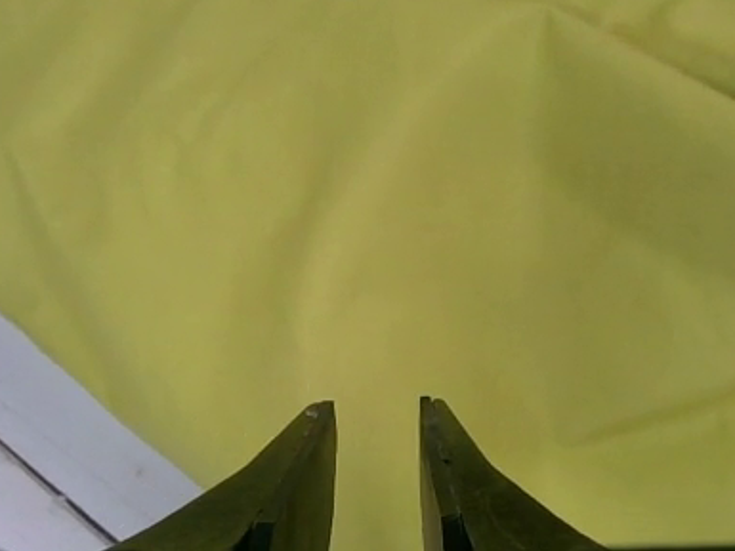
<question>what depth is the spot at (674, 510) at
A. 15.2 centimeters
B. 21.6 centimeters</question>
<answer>B.</answer>
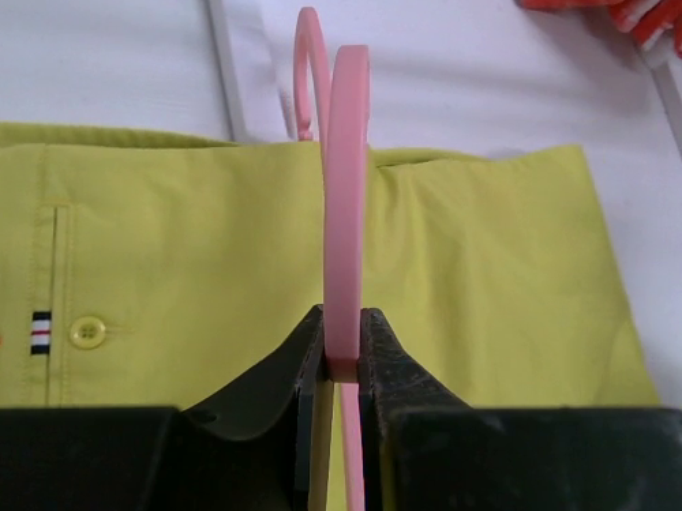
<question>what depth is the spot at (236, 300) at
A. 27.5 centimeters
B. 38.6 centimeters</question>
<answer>A.</answer>
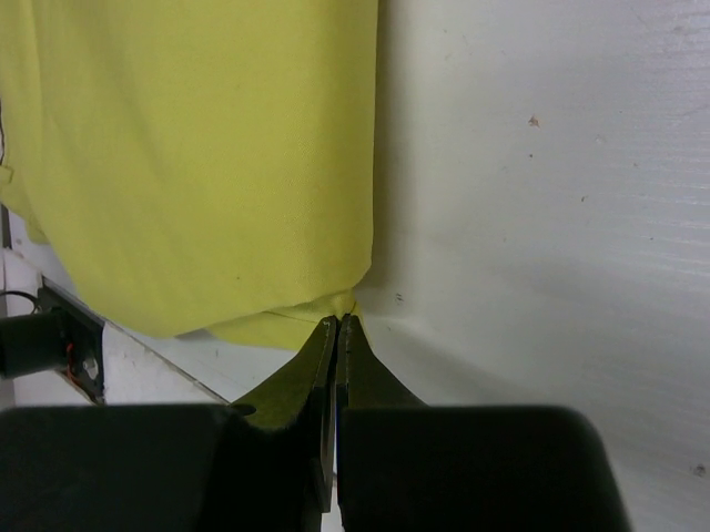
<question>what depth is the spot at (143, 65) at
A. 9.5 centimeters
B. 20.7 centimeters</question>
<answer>B.</answer>
